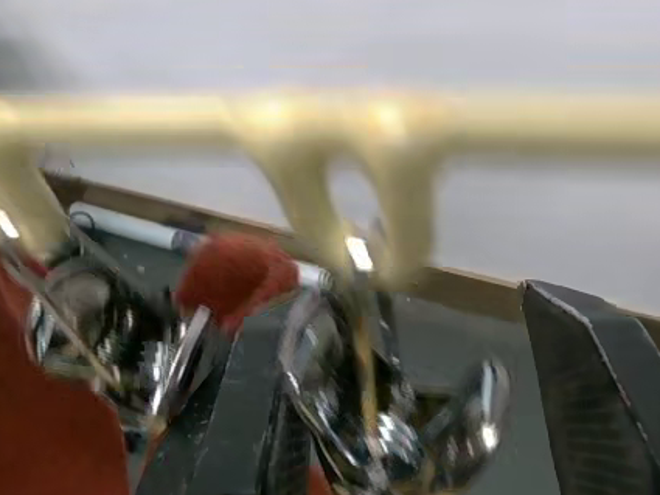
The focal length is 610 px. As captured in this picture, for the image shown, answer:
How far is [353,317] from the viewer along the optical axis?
80 mm

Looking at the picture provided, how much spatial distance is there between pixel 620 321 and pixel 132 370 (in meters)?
0.061

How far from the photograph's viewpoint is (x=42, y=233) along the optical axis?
0.084 m

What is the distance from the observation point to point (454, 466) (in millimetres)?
81

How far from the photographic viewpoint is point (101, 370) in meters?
0.075

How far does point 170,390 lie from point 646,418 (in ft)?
0.174

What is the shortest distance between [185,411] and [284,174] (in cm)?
2.9

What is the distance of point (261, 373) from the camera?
0.072m

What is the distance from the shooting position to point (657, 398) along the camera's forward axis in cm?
6.6

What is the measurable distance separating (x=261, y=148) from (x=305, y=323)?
0.023 meters

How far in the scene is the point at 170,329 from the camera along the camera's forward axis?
0.077 m

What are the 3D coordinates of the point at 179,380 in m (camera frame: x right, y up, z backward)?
(-0.018, -0.016, -0.073)

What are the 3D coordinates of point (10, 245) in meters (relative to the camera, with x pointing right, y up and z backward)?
(-0.044, 0.000, -0.087)

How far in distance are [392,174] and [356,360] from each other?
2.8 cm

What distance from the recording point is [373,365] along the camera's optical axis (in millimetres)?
84

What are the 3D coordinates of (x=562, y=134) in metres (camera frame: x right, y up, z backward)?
(0.025, 0.012, -0.064)

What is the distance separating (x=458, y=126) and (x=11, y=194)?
0.194ft

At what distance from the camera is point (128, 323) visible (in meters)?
0.077
